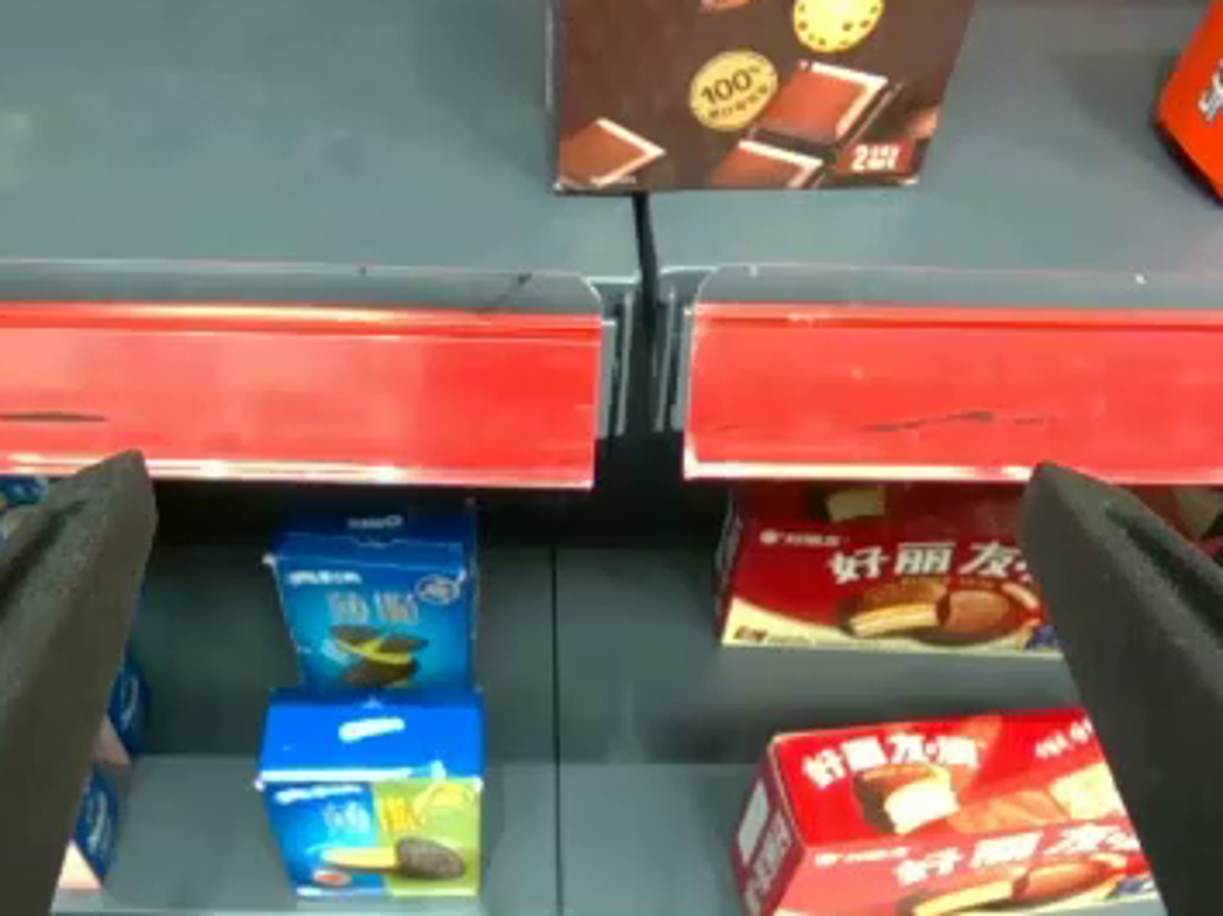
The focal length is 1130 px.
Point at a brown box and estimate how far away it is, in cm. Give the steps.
Location: (761, 22)
Edge pixels: (557, 50), (955, 50)
Size in the image = 955 − 557 = 398 px
Real size ≈ 8.8 cm
Distance from the camera = focal length × real size / size in the image = 1130 × 8.8 / 398 = 25.0 cm
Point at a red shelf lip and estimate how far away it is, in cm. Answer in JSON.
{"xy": [844, 392], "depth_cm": 26.1}
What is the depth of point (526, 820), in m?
0.609
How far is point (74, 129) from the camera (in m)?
0.294
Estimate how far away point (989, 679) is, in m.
0.660
